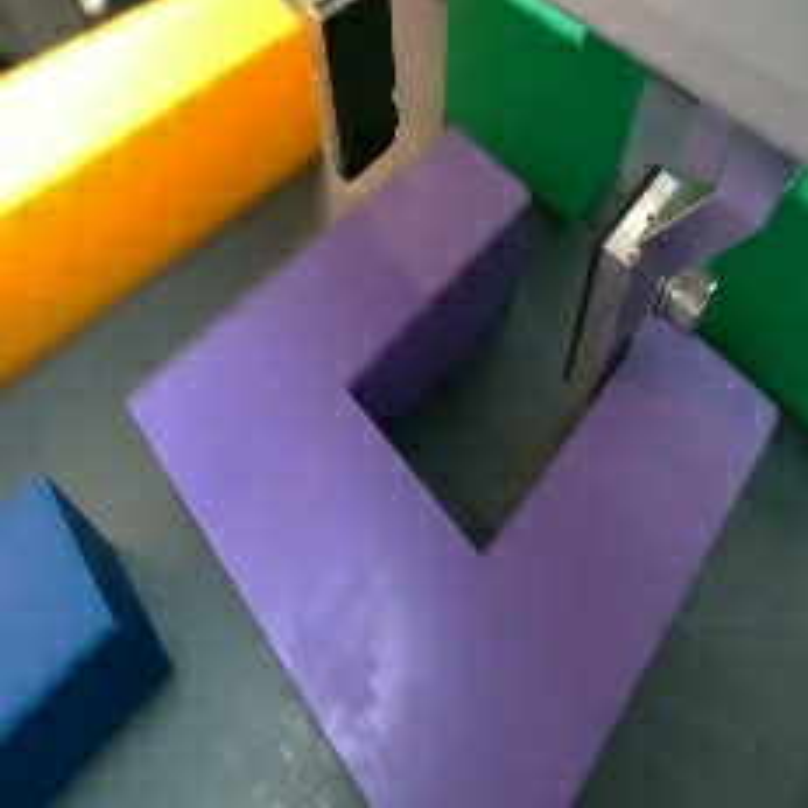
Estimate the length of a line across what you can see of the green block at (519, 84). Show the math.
Physical size ≈ 6.4 cm
Edges: (449, 37), (620, 152)
Size in the image = √((620 - 449)² + (152 - 37)²) = 206 px
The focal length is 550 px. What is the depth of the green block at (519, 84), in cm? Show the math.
Depth = focal length × physical size / size in the image = 550 × 6.4 / 206 = 17.1 cm
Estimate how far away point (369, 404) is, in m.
0.129
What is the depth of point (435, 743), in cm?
8.9
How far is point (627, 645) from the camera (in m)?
0.097
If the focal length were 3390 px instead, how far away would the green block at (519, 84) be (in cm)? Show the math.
Depth = focal length × physical size / size in the image = 3390 × 6.4 / 206 = 105.3 cm
